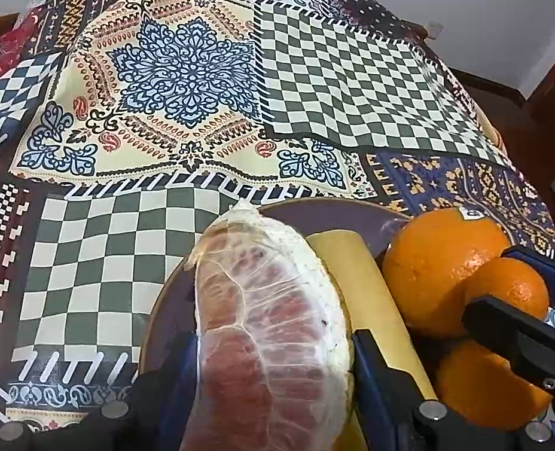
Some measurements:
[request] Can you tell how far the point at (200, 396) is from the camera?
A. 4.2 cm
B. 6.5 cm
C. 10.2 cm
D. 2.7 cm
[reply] C. 10.2 cm
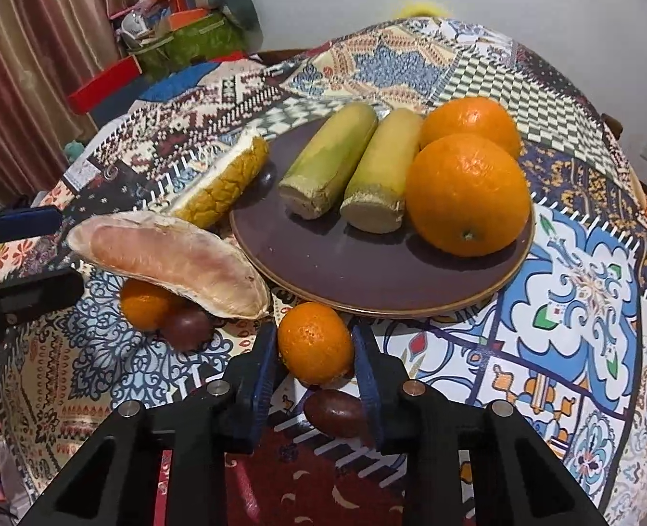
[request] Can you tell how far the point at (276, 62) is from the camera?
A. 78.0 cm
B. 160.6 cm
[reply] A. 78.0 cm
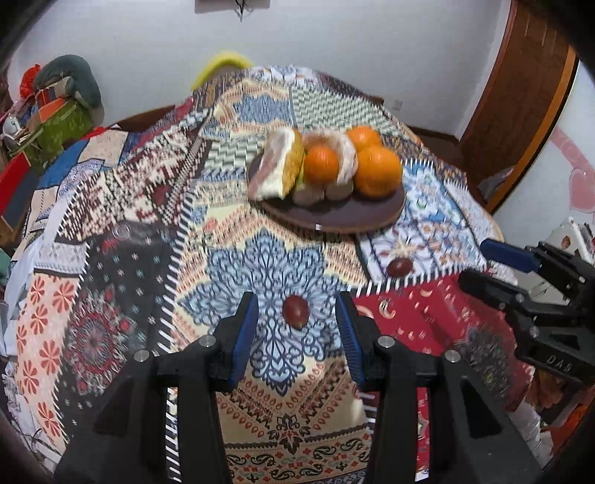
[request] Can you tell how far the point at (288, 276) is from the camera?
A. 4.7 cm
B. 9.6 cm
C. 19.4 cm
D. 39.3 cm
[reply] C. 19.4 cm
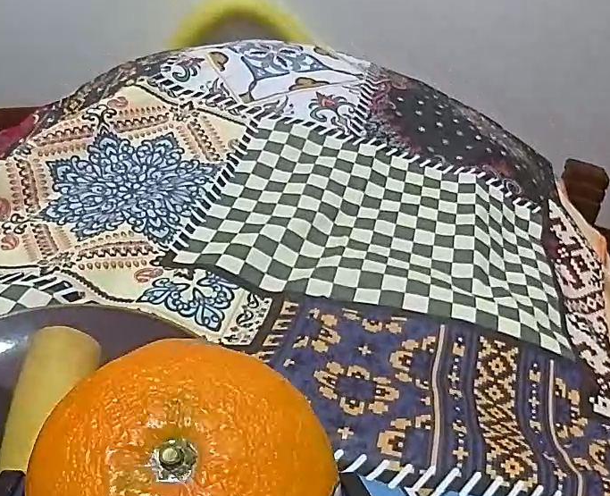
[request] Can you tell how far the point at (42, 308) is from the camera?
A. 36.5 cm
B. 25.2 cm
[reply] B. 25.2 cm
